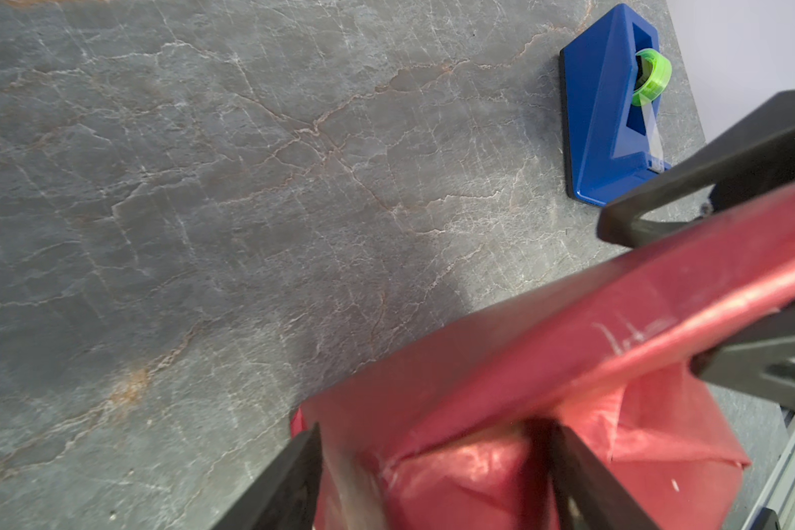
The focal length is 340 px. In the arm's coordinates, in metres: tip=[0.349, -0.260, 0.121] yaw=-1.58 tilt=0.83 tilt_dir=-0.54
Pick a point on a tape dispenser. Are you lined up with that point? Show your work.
Tape dispenser: pixel (612, 111)
Where the gripper would land if lowered straight down: (423, 454)
Gap right in the picture: about 0.217 m
Gap up in the picture: about 0.207 m
Picture right, in the arm's axes = (cos(yaw), sin(yaw)) = (cos(-1.58), sin(-1.58)) = (-0.009, -1.000)
Picture up, in the arm's axes = (-sin(yaw), cos(yaw)) = (1.000, -0.009)
Move = gap right * picture right + gap up * picture up = 0.217 * (-0.009, -1.000) + 0.207 * (1.000, -0.009) = (0.205, -0.219) m
New position = tip + move = (0.349, -0.260) + (0.205, -0.219) = (0.554, -0.479) m
Distance to move = sqrt(0.205^2 + (-0.219)^2) = 0.300 m
Lined up (within 0.02 m)? 0.300 >= 0.02, so no
